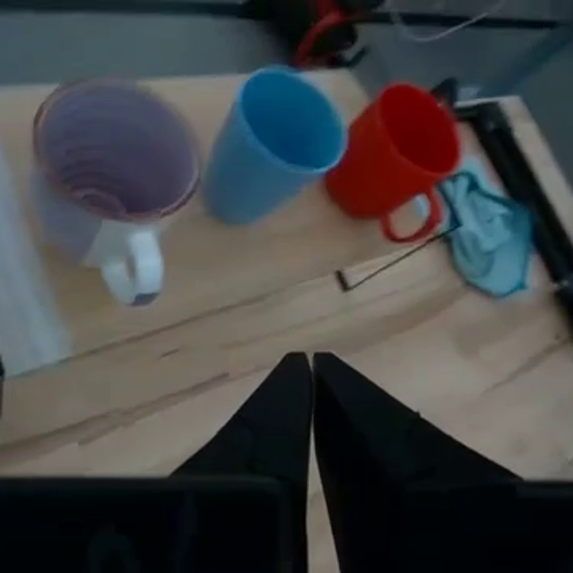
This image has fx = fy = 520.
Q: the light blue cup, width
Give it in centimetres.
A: 6.3 centimeters
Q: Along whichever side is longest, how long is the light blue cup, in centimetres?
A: 11.5 centimeters
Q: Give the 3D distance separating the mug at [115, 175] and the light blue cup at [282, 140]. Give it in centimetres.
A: 12.0 centimeters
